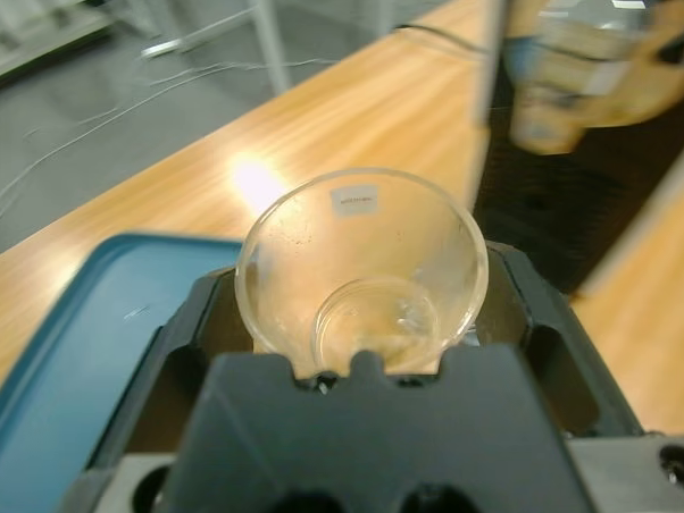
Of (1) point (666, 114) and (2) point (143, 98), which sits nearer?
(1) point (666, 114)

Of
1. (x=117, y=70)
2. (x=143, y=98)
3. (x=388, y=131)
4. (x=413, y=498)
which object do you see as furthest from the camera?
(x=117, y=70)

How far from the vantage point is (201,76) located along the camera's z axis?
2242mm

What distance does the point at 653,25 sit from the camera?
0.10m

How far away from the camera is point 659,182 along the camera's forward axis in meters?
0.14

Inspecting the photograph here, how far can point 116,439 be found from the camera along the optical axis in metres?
0.06

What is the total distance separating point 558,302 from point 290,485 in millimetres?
72

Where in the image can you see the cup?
[361, 272]

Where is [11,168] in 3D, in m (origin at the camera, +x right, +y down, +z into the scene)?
(-1.770, -0.471, 1.878)

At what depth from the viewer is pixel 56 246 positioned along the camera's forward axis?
0.34 m

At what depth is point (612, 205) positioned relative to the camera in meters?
0.16

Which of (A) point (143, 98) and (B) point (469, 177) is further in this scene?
(A) point (143, 98)

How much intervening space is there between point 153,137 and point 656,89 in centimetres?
217.0

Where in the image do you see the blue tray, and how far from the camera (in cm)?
[90,329], 27.4 cm

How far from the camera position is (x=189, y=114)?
6.546ft

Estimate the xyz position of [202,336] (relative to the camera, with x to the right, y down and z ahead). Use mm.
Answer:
(-34, 19, 82)

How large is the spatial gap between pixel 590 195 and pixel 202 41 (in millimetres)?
3045

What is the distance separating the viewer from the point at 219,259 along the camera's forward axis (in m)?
0.30

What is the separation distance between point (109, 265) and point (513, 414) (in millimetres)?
355
